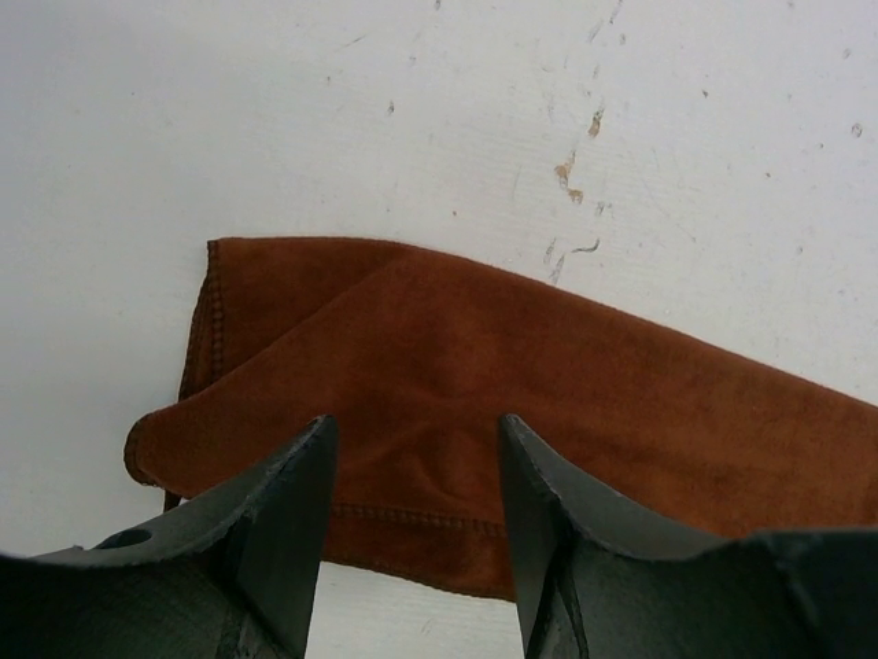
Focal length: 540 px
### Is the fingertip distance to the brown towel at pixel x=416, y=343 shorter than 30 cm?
yes

